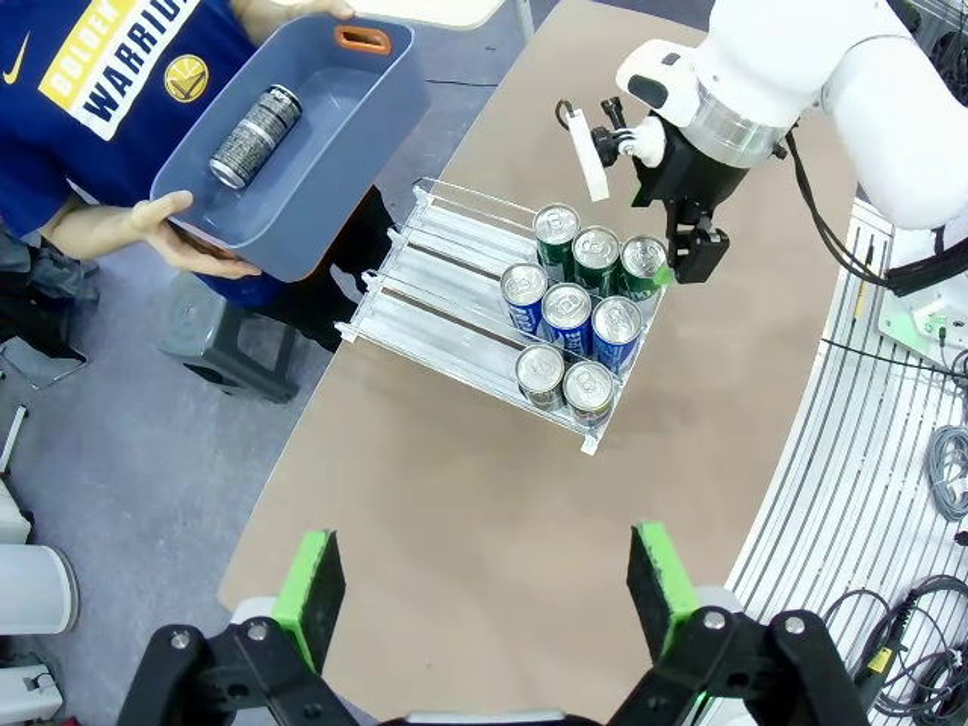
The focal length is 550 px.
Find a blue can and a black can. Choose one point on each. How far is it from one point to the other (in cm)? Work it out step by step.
Blue can: pixel (566, 309), depth ≈ 55.2 cm
Black can: pixel (269, 120), depth ≈ 54.1 cm
Difference in the image plane ≈ 39.4 cm
Depth difference = 55.2 − 54.1 = 1.1 cm
Distance = √(difference in the image plane² + depth difference²) = √(39.4² + 1.1²) = 39.4 cm
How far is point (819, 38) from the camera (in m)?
0.236
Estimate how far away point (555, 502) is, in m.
0.642
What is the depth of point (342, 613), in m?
0.653
